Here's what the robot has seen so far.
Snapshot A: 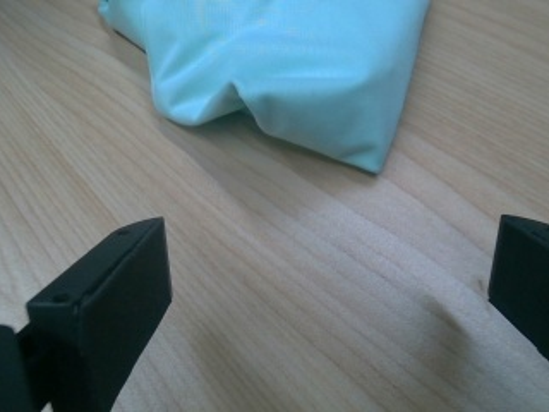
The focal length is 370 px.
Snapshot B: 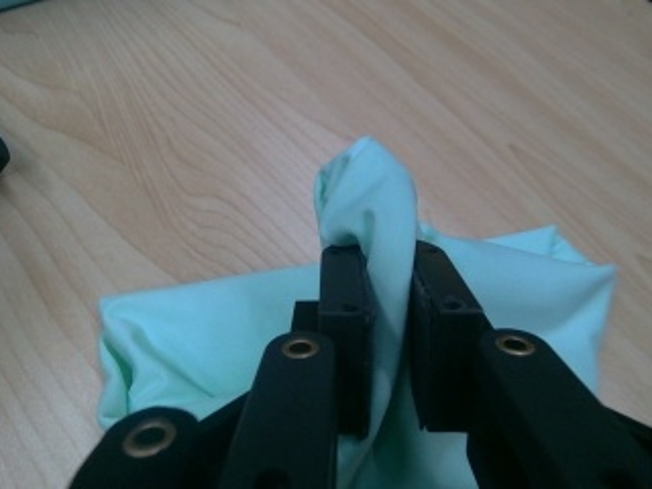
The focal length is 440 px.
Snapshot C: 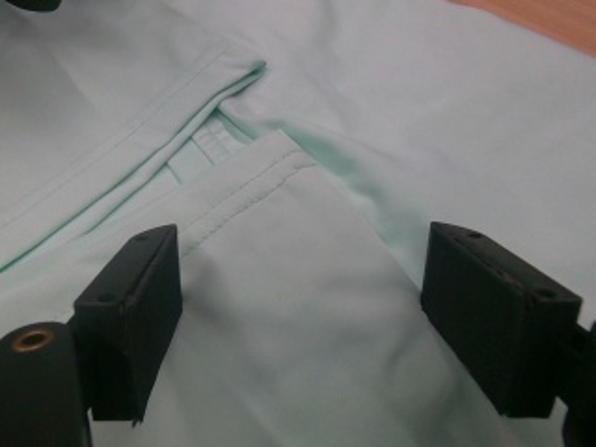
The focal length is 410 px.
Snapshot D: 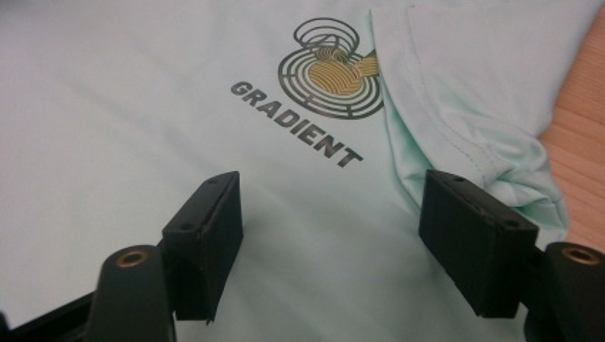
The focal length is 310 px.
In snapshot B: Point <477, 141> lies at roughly 8.4 in from the camera.
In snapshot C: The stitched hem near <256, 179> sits 4.1 in from the camera.
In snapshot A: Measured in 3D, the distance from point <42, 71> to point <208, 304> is 5.5 in.
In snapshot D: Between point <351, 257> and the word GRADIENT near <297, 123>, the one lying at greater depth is the word GRADIENT near <297, 123>.
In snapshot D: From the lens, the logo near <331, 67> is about 5.7 in away.
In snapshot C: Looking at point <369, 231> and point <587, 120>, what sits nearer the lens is point <369, 231>.
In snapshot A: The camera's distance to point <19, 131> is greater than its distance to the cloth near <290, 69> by 1.3 in.
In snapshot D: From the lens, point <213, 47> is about 6.1 in away.
